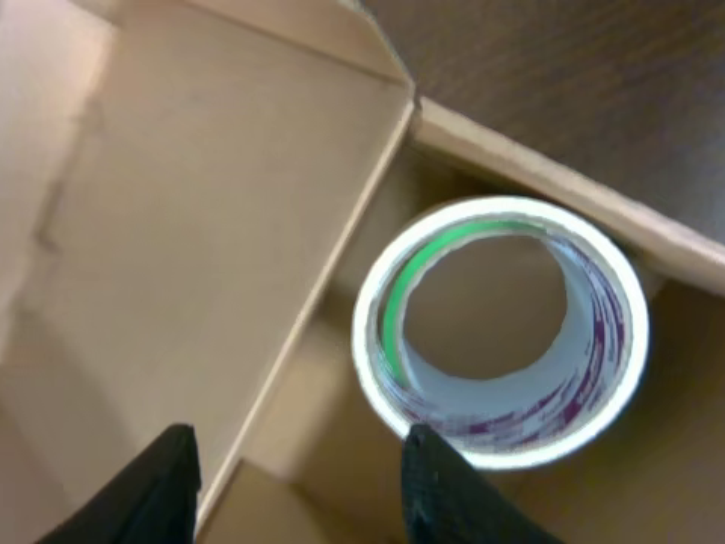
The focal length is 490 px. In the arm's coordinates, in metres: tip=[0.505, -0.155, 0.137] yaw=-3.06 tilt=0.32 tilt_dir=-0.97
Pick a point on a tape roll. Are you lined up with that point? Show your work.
Tape roll: at (475, 410)
Where the gripper would land: (355, 292)
Error right in the picture ≈ 0.052 m
Error up in the picture ≈ -0.039 m
Picture right, in the arm's axes = (cos(yaw), sin(yaw)) = (cos(-3.06), sin(-3.06)) = (-0.997, -0.082)
Picture up, in the arm's axes = (-sin(yaw), cos(yaw)) = (0.082, -0.997)
Move = error right × picture right + error up × picture up = 0.052 × (-0.997, -0.082) + (-0.039) × (0.082, -0.997) = (-0.055, 0.035) m
New position = tip + move = (0.505, -0.155) + (-0.055, 0.035) = (0.450, -0.120) m
Length of the move = √((-0.055)² + 0.035²) = 0.065 m
Lined up (within 0.02 m)? 0.065 ≥ 0.02, so no
